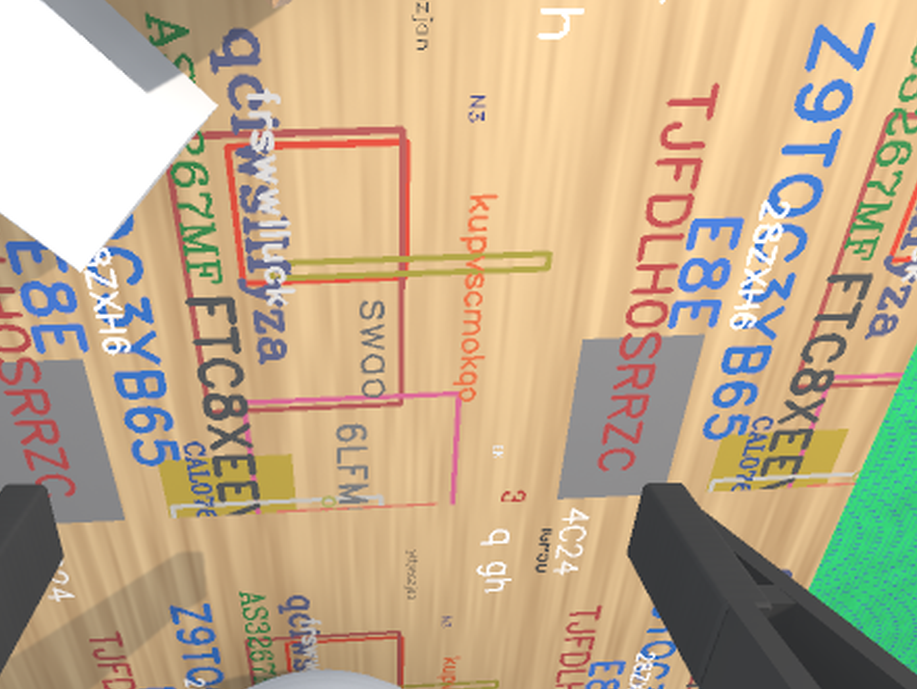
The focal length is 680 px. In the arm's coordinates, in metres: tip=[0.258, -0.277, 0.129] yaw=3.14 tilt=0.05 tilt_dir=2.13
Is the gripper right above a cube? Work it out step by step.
Cube: pixel (57, 113)
Where the gripper would land: (341, 340)
Gap right in the image ≈ -0.047 m
Gap up in the image ≈ 0.059 m
Image right, in the arm's axes = (cos(yaw), sin(yaw)) = (cos(3.14), sin(3.14)) = (-1.000, 0.002)
Image up, in the arm's axes = (-sin(yaw), cos(yaw)) = (-0.002, -1.000)
Move = gap right · image right + gap up · image up = -0.047 · (-1.000, 0.002) + 0.059 · (-0.002, -1.000) = (0.047, -0.059) m
Target = tip + move = (0.258, -0.277) + (0.047, -0.059) = (0.305, -0.336) m
Distance to move = √(0.047² + (-0.059)²) = 0.075 m
Lined up (within 0.02 m)? 0.075 ≥ 0.02, so no
